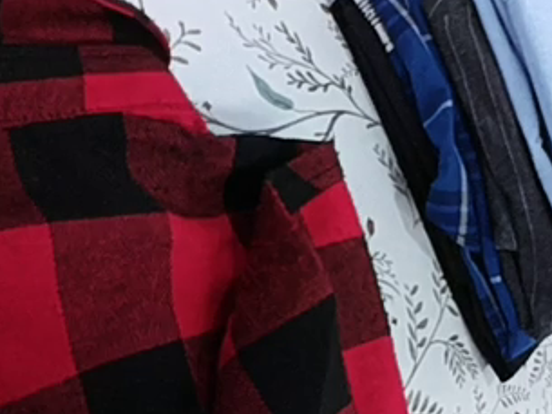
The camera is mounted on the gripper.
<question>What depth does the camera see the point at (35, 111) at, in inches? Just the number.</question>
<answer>6.6</answer>
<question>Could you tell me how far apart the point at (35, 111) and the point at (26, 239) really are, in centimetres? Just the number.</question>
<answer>4.2</answer>
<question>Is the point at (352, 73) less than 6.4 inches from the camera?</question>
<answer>No</answer>
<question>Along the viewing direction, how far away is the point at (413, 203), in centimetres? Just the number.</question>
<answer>31.4</answer>
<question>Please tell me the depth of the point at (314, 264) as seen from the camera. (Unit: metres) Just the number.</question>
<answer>0.188</answer>
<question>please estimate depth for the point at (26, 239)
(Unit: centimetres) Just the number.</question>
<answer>14.7</answer>
